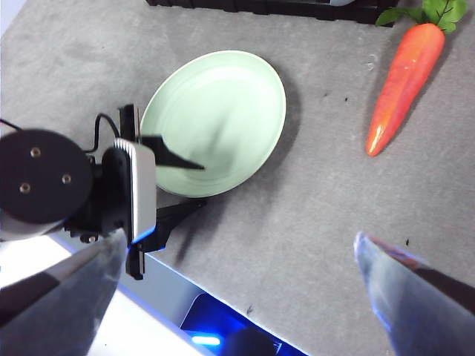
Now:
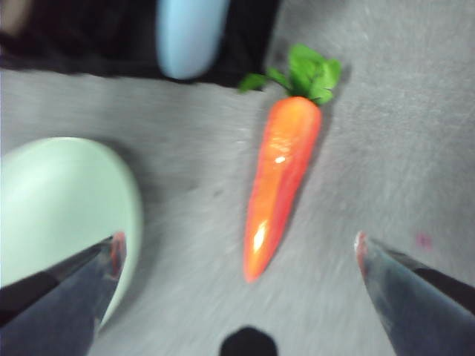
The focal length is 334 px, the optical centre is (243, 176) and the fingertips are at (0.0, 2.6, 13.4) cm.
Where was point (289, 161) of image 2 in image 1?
[414, 70]
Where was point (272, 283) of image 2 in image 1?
[385, 160]
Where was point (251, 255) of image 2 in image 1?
[373, 138]
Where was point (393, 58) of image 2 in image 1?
out of view
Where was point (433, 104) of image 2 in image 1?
out of view
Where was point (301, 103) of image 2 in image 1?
[431, 27]
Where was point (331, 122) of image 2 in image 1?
[450, 52]
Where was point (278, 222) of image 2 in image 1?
[398, 116]
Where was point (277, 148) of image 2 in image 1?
[406, 60]
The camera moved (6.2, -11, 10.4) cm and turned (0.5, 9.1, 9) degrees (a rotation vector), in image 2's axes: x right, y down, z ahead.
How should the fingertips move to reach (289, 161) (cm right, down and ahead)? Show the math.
Same point in image 1: (414, 70)
Lens distortion: small
Corrected for the turn = (414, 70) rotated by (-0.5, -9.1, -9) degrees = (335, 60)
Shift in y = 60 − 161 = -101 px
Pixels from centre = 60 − 176 = -116 px
Depth = (focal length × move down − pixels from centre × move ahead) / shift = (334 × (-11) − (-116) × 10.4) / (-101) = (-3674 − (-1206.4)) / (-101) = -2467.6 / (-101) = 24.4 cm
Right of the camera = (x − centre x) × depth / focal length = (289 − 243) × 24.4 / 334 = 3.4 cm
Down from the camera = (y − centre y) × depth / focal length = (161 − 176) × 24.4 / 334 = -1.1 cm
From the fingertips = (right, down, depth) − fingertips = (3.4, -1.1, 24.4) − (0.0, 2.6, 13.4) = (3.4, -3.7, 11.0) cm
If I closed now, would that point be between the fingertips? no
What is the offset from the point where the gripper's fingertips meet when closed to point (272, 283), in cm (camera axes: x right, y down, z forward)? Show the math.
Same point in image 1: (385, 160)
Lens distortion: small
Corrected for the turn = (385, 160) rotated by (-0.5, -9.1, -9) degrees = (322, 147)
Shift in y = 147 − 283 = -136 px
Pixels from centre = 147 − 176 = -29 px
Depth = (focal length × move down − pixels from centre × move ahead) / shift = (334 × (-11) − (-29) × 10.4) / (-136) = (-3674 − (-301.6)) / (-136) = -3372.4 / (-136) = 24.8 cm
Right of the camera = (x − centre x) × depth / focal length = (272 − 243) × 24.8 / 334 = 2.2 cm
Down from the camera = (y − centre y) × depth / focal length = (283 − 176) × 24.8 / 334 = 7.9 cm
From the fingertips = (right, down, depth) − fingertips = (2.2, 7.9, 24.8) − (0.0, 2.6, 13.4) = (2.2, 5.3, 11.4) cm
If I closed now, would that point be between the fingertips? no
